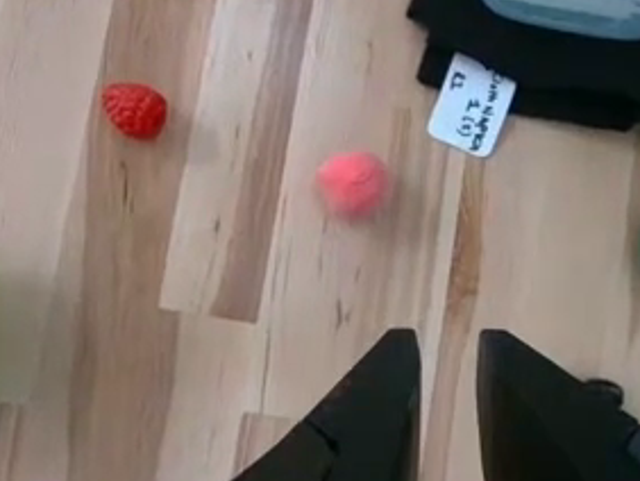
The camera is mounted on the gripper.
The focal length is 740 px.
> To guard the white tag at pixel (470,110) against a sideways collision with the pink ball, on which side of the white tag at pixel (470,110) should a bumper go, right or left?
left
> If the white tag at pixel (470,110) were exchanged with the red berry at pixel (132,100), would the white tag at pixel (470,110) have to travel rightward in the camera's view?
no
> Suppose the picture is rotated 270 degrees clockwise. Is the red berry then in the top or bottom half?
bottom
